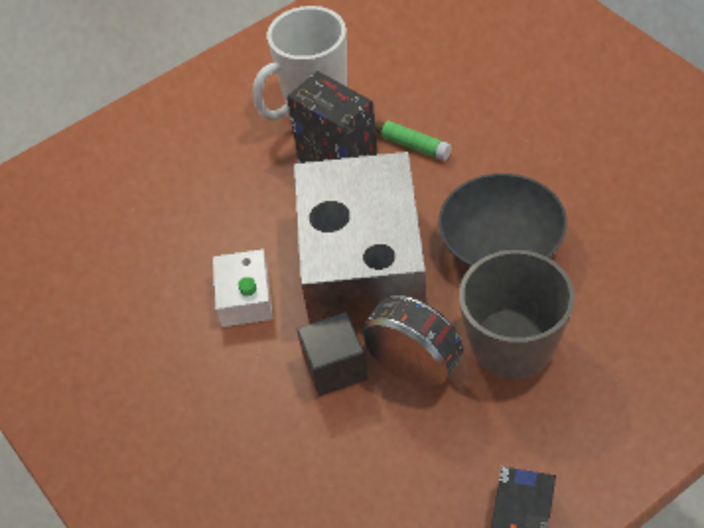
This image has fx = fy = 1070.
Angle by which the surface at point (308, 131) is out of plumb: 0 degrees
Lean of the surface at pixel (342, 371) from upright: 1 degree
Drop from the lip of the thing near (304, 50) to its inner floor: 3.8 in
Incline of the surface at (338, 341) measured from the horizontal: 0 degrees
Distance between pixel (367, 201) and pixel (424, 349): 6.6 in
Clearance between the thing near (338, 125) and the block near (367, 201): 0.6 in
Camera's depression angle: 52 degrees
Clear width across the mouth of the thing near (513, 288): 3.5 in
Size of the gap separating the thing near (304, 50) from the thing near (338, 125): 0.5 in
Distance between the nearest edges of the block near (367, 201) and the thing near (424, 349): 0.5 in
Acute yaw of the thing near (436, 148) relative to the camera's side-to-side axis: 32 degrees
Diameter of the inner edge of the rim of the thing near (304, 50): 2.8 in
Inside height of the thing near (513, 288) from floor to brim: 2.7 in
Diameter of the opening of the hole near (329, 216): 1.5 in
